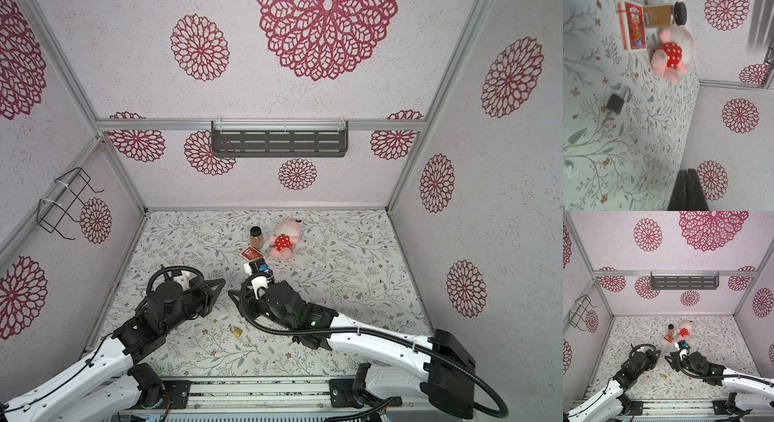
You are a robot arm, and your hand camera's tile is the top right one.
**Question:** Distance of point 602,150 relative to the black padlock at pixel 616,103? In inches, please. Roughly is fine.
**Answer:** 3 inches

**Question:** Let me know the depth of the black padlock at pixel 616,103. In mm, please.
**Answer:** 295 millimeters

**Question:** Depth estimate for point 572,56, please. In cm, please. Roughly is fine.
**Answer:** 22 centimeters

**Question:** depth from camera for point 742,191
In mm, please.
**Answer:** 646 millimeters

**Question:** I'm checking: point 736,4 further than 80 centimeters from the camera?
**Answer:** No

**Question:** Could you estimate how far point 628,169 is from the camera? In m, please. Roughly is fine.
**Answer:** 0.38 meters

